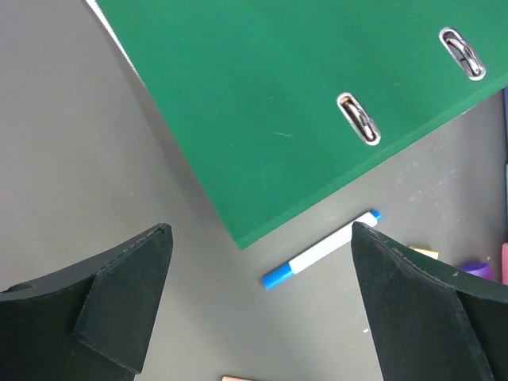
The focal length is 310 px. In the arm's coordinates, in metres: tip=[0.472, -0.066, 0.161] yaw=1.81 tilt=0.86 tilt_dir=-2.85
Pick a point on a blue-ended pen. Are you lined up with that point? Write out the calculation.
Blue-ended pen: at (341, 237)
Going straight down, the gripper lands at: (271, 209)
Offset right in the picture ≈ 0.064 m
Offset up in the picture ≈ -0.025 m
Picture right, in the arm's axes = (cos(yaw), sin(yaw)) = (cos(1.81), sin(1.81)) = (-0.237, 0.972)
Picture up, in the arm's axes = (-sin(yaw), cos(yaw)) = (-0.972, -0.237)
Move = offset right · picture right + offset up · picture up = 0.064 · (-0.237, 0.972) + (-0.025) · (-0.972, -0.237) = (0.009, 0.068) m
New position = tip + move = (0.472, -0.066) + (0.009, 0.068) = (0.481, 0.002) m
Length of the move = √(0.009² + 0.068²) = 0.069 m
Lined up (within 0.02 m)? 0.069 ≥ 0.02, so no
